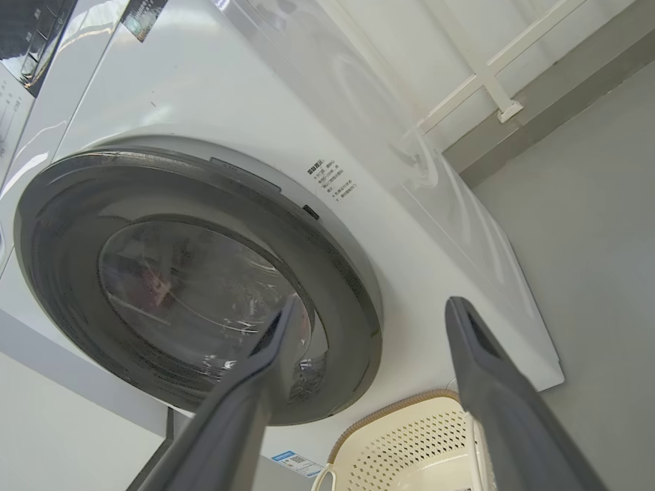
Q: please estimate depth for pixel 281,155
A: Approximately 364 millimeters.
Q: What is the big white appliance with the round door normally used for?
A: It is normally used for washing clothes.
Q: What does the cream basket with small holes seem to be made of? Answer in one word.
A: Plastic
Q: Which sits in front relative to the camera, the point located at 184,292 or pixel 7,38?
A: Closer: pixel 7,38
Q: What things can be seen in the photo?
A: Washing machine, basket, railing, floor, gripper fingers
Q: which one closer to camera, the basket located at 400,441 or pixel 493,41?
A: The basket located at 400,441 is closer.
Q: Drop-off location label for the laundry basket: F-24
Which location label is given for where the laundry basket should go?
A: The laundry basket should go to F-24.
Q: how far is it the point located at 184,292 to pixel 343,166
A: Looks like 379 millimeters.
